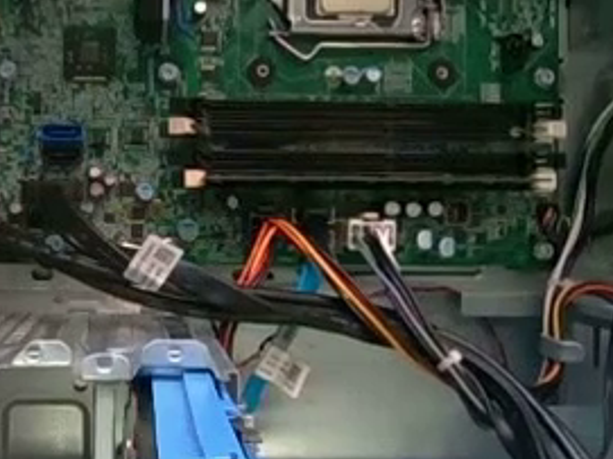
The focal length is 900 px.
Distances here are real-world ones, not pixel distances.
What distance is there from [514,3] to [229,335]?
19.0 cm

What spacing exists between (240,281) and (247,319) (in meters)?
0.02

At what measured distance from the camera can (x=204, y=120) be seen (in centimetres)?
35.6

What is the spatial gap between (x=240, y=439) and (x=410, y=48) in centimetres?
25.0

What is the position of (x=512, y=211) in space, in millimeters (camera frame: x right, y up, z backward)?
(85, 8, -397)

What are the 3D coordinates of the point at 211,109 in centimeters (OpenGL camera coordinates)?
(-3.9, 4.8, -36.0)

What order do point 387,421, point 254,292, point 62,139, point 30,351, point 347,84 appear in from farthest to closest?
point 387,421, point 347,84, point 62,139, point 254,292, point 30,351

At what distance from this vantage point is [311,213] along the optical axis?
365 millimetres

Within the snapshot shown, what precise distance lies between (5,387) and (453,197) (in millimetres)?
205

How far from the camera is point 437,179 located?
379 millimetres

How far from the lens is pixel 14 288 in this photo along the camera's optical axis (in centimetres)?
36.2

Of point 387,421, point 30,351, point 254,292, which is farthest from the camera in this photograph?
point 387,421

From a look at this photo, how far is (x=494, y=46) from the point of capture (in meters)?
0.39

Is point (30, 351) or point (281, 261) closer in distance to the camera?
point (30, 351)

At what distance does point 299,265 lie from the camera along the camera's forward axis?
371mm

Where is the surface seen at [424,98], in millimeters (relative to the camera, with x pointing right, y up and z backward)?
(48, 55, -387)

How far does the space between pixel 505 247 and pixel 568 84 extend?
78 millimetres

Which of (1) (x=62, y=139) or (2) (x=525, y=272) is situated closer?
(1) (x=62, y=139)

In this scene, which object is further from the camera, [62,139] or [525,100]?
[525,100]

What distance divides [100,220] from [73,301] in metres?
0.04

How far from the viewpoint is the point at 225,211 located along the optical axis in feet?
1.21

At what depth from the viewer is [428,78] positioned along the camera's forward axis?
387mm

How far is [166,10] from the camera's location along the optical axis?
0.30 metres
